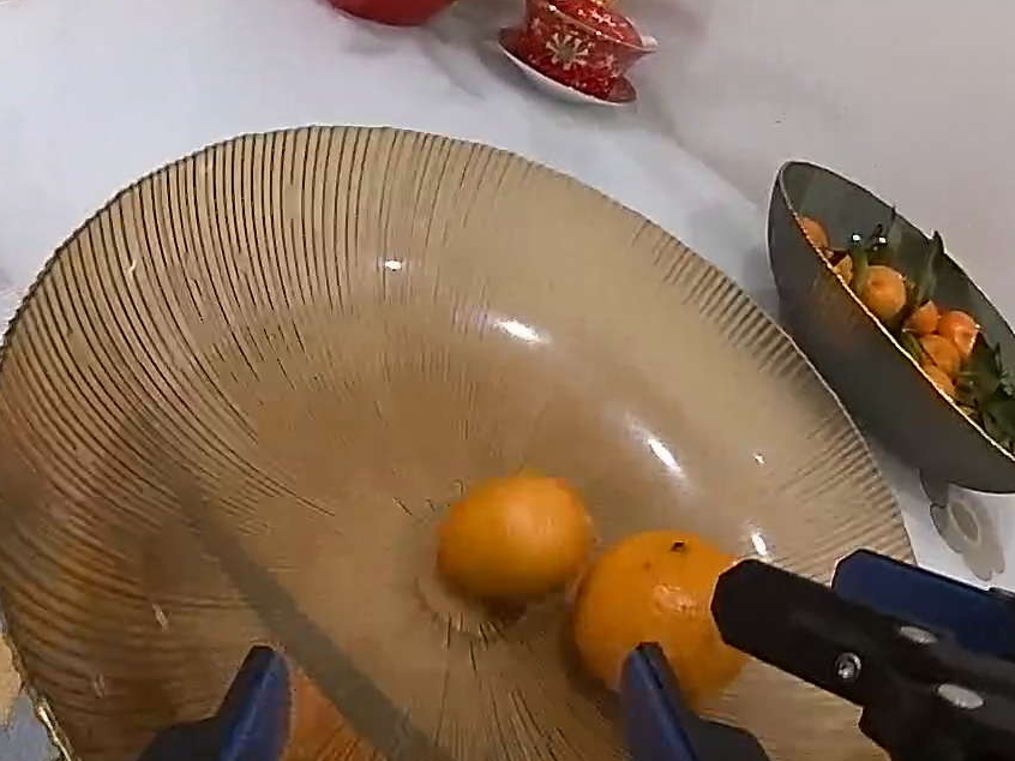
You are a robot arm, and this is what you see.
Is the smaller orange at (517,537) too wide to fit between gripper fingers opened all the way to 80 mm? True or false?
False.
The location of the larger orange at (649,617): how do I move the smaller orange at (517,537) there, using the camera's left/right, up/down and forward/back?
Right 36 mm; down 22 mm; back 4 mm.
